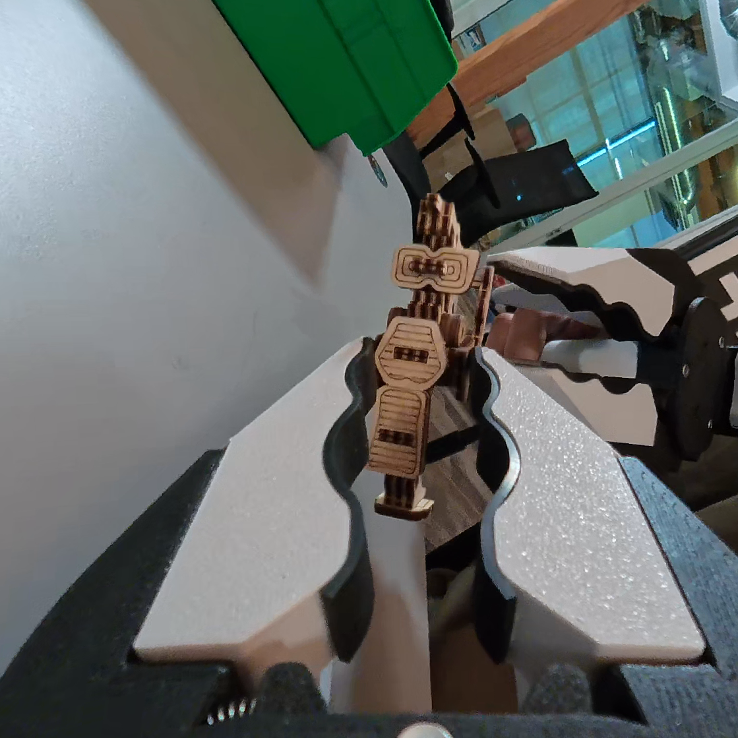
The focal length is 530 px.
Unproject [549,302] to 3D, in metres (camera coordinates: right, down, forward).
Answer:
(0.076, -0.027, 0.212)

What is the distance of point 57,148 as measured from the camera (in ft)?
0.52

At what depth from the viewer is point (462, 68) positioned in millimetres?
2574

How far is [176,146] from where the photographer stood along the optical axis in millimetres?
212

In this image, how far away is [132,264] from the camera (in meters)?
0.16

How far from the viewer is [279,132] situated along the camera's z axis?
0.32 metres

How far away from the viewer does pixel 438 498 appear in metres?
2.17

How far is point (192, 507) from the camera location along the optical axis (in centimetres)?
8.5

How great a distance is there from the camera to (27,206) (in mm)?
140

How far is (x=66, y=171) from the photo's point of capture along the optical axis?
157 millimetres

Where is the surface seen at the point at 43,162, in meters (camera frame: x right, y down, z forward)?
(-0.081, -0.052, 0.151)
